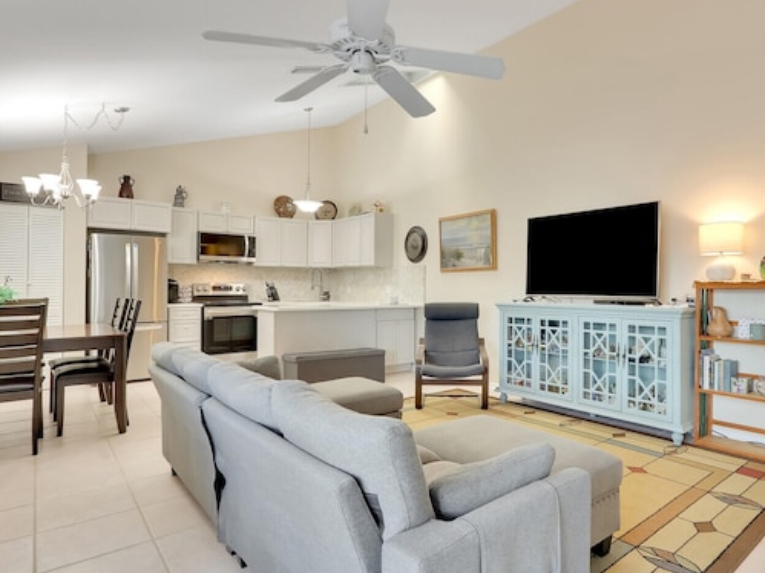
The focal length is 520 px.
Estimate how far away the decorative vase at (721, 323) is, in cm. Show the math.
Opposite edges: (720, 306), (720, 337)
Actual size ~ 23.1 cm
Size in the image = 337 - 306 = 31 px
Depth = focal length * actual size / size in the image = 520 * 23.1 / 31 = 387.5 cm
